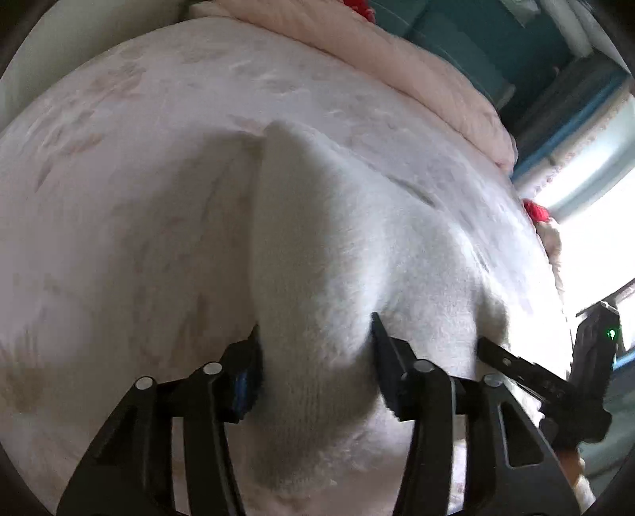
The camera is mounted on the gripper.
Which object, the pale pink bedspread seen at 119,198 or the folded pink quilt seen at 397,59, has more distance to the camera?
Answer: The folded pink quilt.
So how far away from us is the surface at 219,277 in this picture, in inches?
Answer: Roughly 5.4 inches.
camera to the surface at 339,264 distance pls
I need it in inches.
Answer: Roughly 4.3 inches.
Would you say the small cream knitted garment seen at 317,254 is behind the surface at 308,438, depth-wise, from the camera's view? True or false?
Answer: True.
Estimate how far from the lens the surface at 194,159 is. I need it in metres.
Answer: Roughly 0.165 metres.
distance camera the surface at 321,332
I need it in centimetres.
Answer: Roughly 9.2 centimetres.
